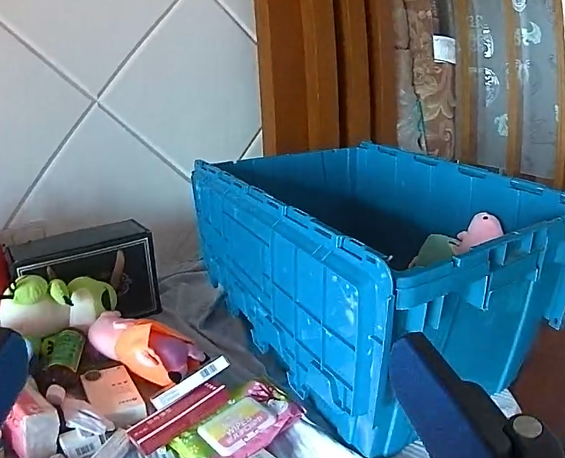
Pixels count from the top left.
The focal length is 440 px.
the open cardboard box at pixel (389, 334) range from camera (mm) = No open cardboard box in view.
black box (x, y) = (91, 259)
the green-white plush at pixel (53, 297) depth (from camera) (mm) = 627
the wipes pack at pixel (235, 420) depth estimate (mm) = 553
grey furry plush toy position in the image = Grey furry plush toy not found.
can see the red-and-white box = Yes.
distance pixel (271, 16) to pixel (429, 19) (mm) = 664
